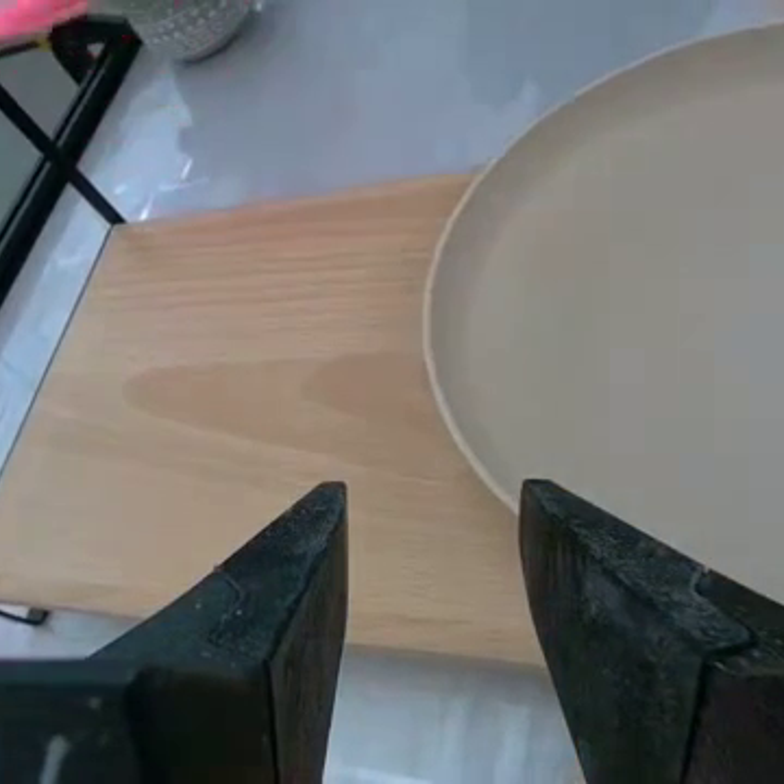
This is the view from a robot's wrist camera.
[request] Which way is the beige plate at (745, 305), left or right of the gripper jaws?
[reply] Right, judging by the image.
[request] Is the gripper going to be short of the beige plate even after moving 0.3 metres in the direction it points?
[reply] No
